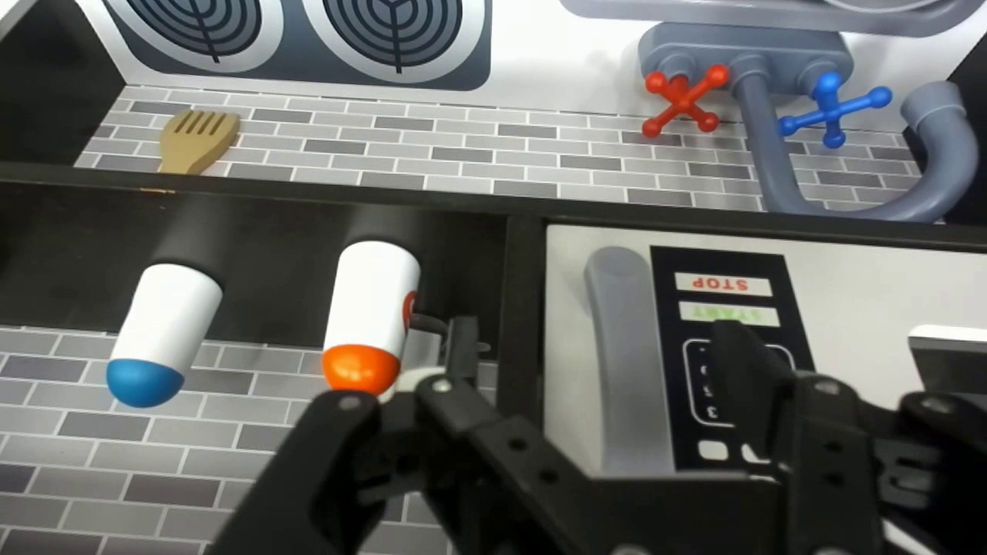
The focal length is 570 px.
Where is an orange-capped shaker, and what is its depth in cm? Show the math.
Location: (370, 316)
Edge pixels: (330, 309), (409, 324)
Apparent size = √((409 - 330)² + (324 - 309)²) = 80 px
Actual size ≈ 3.0 cm
Depth = focal length × actual size / apparent size = 570 × 3.0 / 80 = 21.4 cm
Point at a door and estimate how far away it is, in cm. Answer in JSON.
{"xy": [570, 348], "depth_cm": 18.0}
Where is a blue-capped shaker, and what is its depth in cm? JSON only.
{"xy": [163, 335], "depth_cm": 22.5}
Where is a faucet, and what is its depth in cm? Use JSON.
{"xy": [771, 146], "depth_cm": 31.3}
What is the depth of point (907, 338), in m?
0.184
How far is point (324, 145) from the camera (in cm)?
39.4
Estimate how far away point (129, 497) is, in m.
0.261
